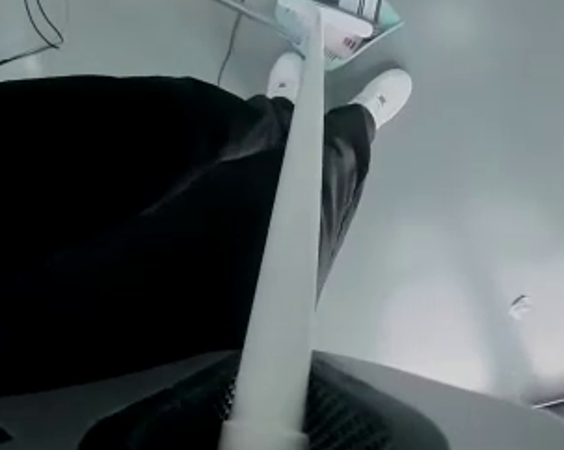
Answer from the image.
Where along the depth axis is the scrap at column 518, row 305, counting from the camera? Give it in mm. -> Approx. 819 millimetres.
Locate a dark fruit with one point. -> I don't see a dark fruit.
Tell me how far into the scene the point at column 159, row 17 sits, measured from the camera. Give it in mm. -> Approx. 739 millimetres.
